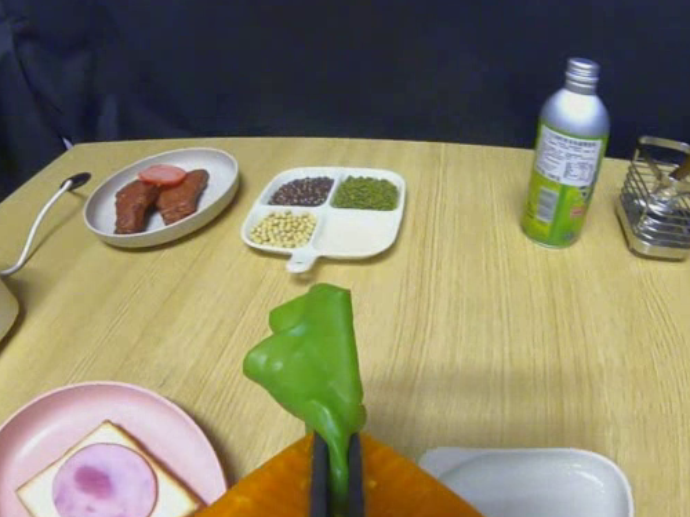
lens-to-spot at pixel (134, 367) distance ... 13.2 inches
less depth (the spot at pixel (155, 355) vs the spot at pixel (660, 414)) ... The spot at pixel (660, 414)
the spot at pixel (559, 40) compared to the spot at pixel (86, 363), nearer ... The spot at pixel (86, 363)
the spot at pixel (7, 37) camera distance ... 29.5 inches
the spot at pixel (457, 243) depth from viewpoint ... 16.8 inches
the spot at pixel (86, 363) to the spot at pixel (660, 414) straight line ... 18.2 inches
